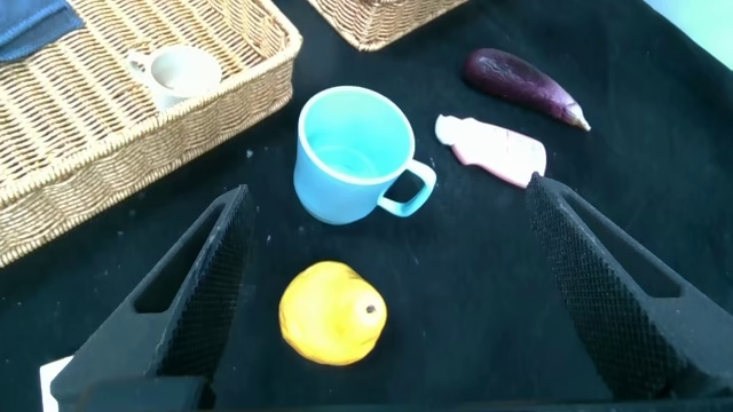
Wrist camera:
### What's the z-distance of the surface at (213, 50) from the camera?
0.355 m from the camera.

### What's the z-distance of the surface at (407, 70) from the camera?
0.422 m from the camera.

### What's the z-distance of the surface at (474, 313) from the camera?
0.318 m from the camera.

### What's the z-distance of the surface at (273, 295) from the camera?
0.283 m from the camera.

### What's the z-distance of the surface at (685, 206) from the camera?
0.438 m from the camera.

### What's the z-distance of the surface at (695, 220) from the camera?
0.433 m from the camera.

